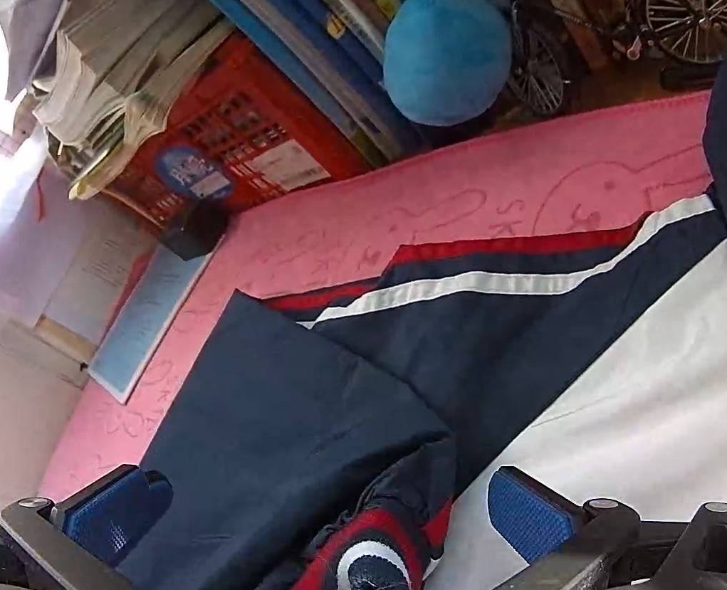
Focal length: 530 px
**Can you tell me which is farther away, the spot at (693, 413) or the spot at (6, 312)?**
The spot at (6, 312) is the more distant one.

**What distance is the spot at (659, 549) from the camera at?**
It's 7.3 centimetres away.

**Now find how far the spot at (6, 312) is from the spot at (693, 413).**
Around 63.0 centimetres.

